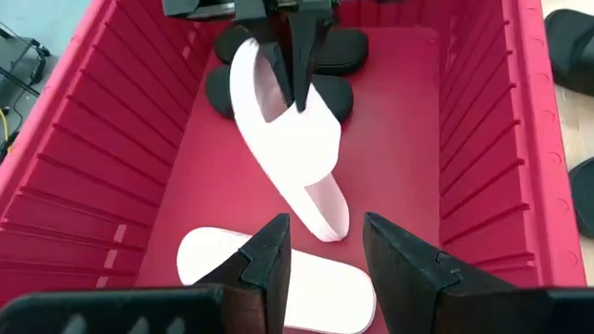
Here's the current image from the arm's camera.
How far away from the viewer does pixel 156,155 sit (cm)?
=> 43.0 cm
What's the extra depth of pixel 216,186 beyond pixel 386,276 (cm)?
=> 36.7 cm
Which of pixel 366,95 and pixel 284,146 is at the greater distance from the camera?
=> Pixel 366,95
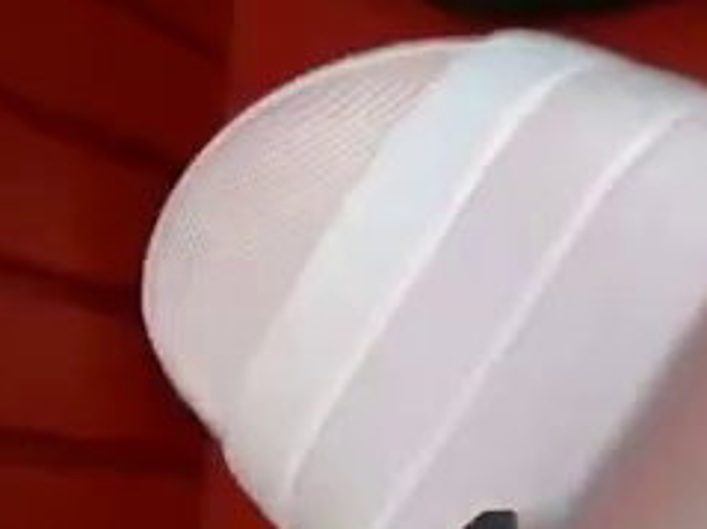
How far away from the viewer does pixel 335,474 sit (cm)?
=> 15.7 cm
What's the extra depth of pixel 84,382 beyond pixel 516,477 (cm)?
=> 7.5 cm
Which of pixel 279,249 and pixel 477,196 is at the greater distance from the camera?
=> Pixel 279,249
